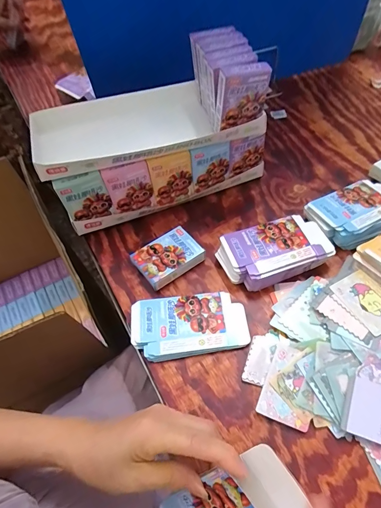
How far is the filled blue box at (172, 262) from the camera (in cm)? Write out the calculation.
Edges: (141, 274), (194, 239)
True size ≈ 9.7 cm
Apparent size = sqrt((194 - 141)^2 + (274 - 239)^2) = 64 px
Focal length ≈ 320 px
Distance from the camera = focal length * true size / apparent size = 320 * 9.7 / 64 = 48.5 cm
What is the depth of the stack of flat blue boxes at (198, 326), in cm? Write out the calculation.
Edges: (130, 334), (247, 321)
True size ≈ 16.0 cm
Apparent size = sqrt((247 - 130)^2 + (334 - 321)^2) = 118 px
Distance from the camera = focal length * true size / apparent size = 320 * 16.0 / 118 = 43.4 cm
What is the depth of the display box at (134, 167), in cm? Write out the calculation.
Edges: (37, 175), (267, 128)
True size ≈ 39.6 cm
Apparent size = sqrt((267 - 37)^2 + (175 - 128)^2) = 235 px
Distance from the camera = focal length * true size / apparent size = 320 * 39.6 / 235 = 53.9 cm
